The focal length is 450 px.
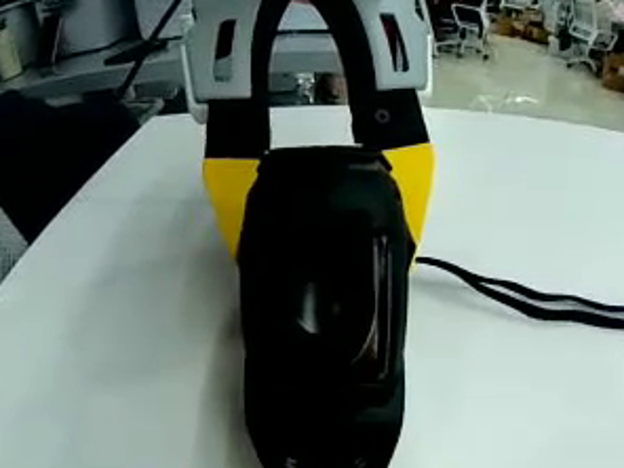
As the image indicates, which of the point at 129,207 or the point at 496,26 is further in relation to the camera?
the point at 496,26

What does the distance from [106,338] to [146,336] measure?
2.1cm

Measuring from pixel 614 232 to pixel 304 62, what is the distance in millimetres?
729

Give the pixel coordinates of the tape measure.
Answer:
(325, 298)

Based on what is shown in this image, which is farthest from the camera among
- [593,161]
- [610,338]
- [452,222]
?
[593,161]

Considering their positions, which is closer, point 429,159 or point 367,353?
point 367,353

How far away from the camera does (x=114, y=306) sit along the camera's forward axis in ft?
0.689

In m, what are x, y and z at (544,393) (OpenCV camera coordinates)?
(0.096, 0.064, 0.157)

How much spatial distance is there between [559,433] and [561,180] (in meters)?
0.234

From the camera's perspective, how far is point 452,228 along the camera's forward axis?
0.844ft

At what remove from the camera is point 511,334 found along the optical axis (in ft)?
0.608

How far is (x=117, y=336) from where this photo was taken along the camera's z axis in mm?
193

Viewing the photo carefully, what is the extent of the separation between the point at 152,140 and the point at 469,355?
0.340 metres

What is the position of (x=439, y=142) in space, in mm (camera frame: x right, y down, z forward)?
(108, -80, 365)

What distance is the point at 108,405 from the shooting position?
16.0 cm

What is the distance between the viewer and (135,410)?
0.522ft

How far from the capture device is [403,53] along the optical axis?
0.160m

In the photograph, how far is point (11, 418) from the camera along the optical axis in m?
0.151
